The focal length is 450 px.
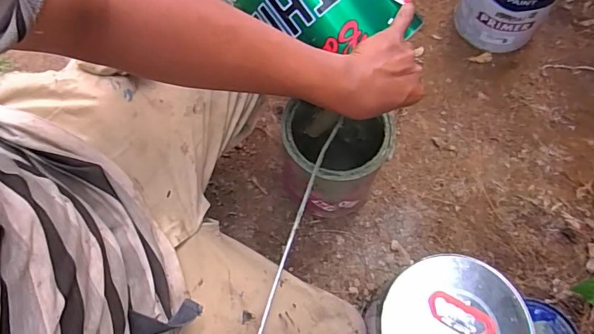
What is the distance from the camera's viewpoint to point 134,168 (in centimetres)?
47.2

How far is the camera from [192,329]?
474mm

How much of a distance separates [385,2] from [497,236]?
0.49 metres

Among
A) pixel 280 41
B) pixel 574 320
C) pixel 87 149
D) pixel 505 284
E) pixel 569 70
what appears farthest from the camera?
pixel 569 70

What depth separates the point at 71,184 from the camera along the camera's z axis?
16.86 inches

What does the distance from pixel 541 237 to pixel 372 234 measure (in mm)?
301

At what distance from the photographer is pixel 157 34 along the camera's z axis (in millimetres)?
334

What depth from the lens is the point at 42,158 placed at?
430 millimetres

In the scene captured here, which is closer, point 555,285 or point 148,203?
point 148,203

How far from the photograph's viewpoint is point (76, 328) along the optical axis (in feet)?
1.01

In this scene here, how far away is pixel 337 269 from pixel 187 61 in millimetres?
508

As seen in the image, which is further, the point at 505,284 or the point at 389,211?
the point at 389,211

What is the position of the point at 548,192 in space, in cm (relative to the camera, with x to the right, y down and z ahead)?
(46.4, 4.7, 82.6)

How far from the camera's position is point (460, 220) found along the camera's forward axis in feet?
2.64

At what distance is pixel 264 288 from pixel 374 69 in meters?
0.29

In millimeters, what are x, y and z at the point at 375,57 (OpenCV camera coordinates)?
(82, -115, 468)

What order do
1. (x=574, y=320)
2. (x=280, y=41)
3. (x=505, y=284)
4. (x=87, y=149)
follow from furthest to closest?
(x=574, y=320) > (x=505, y=284) > (x=87, y=149) > (x=280, y=41)

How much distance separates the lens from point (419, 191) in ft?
2.70

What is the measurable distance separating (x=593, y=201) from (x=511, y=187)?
146 millimetres

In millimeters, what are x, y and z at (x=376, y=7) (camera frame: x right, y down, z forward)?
(92, -185, 517)

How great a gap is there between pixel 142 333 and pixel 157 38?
0.891ft

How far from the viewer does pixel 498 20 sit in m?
0.85
